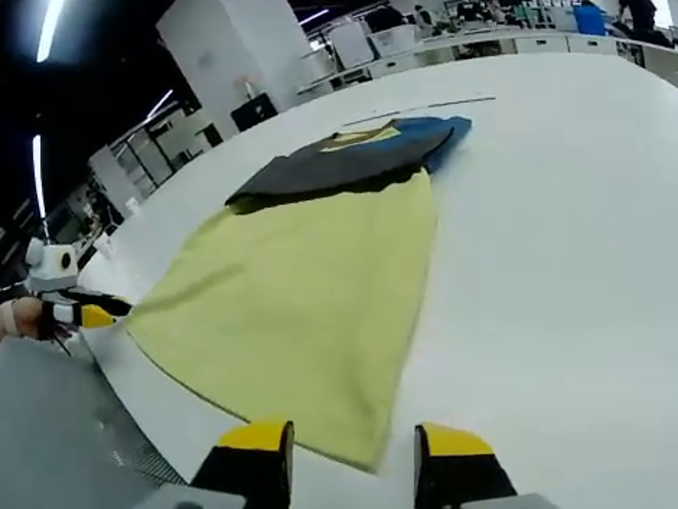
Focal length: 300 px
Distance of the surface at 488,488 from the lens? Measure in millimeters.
54 millimeters.
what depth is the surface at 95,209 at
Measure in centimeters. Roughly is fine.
417 centimeters.
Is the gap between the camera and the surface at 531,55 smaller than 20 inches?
No.
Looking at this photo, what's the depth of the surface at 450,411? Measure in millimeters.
107 millimeters.
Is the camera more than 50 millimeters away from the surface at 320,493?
Yes.
